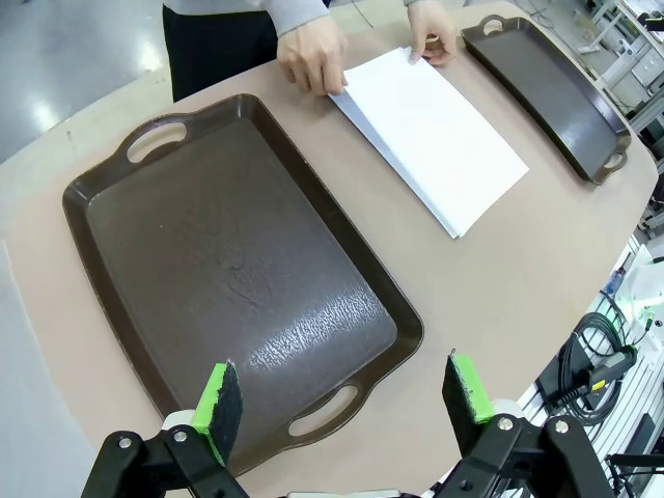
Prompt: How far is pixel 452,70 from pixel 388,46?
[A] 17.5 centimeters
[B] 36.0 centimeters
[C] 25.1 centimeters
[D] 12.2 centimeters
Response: D

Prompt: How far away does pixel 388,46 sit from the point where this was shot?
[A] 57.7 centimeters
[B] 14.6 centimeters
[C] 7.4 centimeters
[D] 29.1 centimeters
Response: A

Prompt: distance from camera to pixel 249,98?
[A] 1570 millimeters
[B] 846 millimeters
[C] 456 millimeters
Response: C

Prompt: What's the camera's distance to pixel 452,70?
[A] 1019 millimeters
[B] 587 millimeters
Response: B

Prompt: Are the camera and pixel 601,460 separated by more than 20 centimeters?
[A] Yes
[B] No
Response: A

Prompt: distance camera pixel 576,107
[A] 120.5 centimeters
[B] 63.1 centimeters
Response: B

